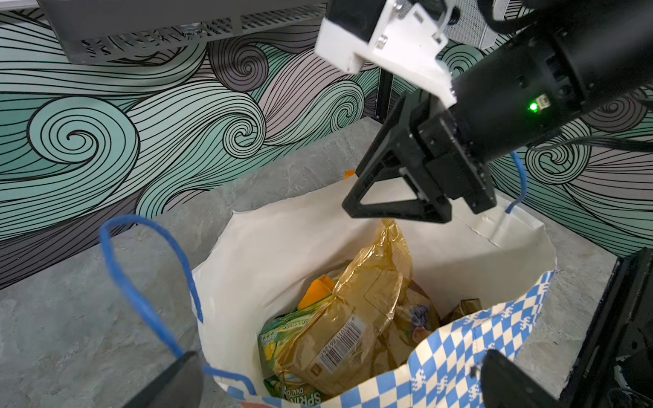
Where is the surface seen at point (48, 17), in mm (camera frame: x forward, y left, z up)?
(310, 289, 183)

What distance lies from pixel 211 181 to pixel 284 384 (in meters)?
0.494

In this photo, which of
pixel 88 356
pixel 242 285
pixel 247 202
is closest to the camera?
pixel 242 285

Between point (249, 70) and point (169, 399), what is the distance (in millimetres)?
655

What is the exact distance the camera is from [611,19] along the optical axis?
0.122m

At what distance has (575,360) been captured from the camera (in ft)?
1.406

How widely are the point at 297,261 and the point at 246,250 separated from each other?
10.2 cm

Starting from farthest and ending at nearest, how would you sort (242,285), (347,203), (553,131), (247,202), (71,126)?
(247,202)
(71,126)
(242,285)
(347,203)
(553,131)

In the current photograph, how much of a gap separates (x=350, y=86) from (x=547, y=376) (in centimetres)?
75.6

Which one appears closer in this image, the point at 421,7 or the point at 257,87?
the point at 421,7

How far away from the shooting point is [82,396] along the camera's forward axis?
0.411 metres

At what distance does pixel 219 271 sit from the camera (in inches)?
10.59

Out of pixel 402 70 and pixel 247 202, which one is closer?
pixel 402 70

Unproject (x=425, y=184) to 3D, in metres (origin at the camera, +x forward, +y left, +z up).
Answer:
(0.169, -0.060, 0.011)

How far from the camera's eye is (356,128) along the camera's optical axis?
886 millimetres

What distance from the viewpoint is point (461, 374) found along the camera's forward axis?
20.8 cm

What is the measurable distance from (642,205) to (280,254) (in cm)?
72.2

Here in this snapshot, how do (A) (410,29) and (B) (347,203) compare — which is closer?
(A) (410,29)

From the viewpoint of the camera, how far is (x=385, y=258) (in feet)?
1.157

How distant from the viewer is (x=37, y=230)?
0.535m

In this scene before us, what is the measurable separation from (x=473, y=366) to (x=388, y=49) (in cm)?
21.9

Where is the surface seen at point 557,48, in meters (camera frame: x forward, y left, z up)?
(0.136, -0.115, 0.073)

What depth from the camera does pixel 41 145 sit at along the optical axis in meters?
0.482
